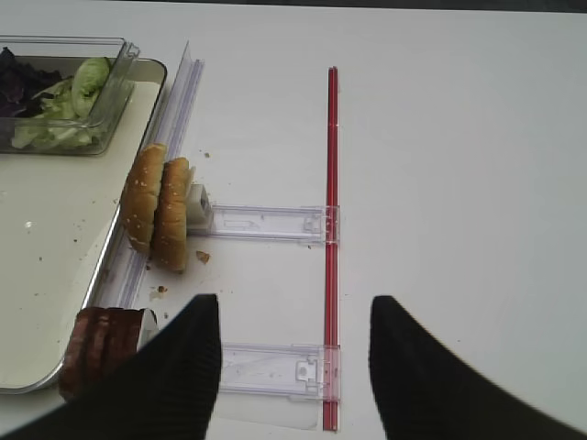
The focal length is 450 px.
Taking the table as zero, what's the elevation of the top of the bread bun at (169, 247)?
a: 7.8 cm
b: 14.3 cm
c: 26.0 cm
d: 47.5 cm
a: 7.8 cm
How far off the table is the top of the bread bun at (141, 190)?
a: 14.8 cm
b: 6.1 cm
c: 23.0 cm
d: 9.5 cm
d: 9.5 cm
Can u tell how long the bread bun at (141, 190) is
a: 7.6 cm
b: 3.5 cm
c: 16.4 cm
a: 7.6 cm
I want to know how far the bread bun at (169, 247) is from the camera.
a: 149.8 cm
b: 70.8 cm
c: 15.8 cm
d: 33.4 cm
d: 33.4 cm
